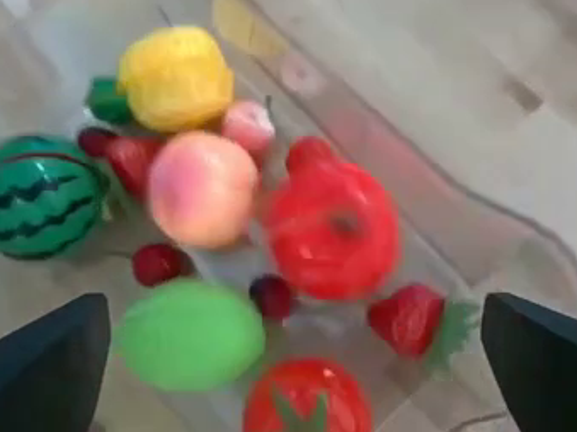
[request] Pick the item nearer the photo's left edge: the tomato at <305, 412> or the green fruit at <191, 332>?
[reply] the green fruit
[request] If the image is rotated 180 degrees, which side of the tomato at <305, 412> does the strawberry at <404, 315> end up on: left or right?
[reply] left
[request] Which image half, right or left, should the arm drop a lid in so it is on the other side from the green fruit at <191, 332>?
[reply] right
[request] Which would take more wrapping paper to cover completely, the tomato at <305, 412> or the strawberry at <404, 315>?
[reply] the tomato
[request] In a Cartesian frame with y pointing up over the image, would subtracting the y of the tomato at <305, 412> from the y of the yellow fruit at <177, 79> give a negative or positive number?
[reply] positive
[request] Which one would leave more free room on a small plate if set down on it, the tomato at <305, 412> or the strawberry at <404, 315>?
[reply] the strawberry
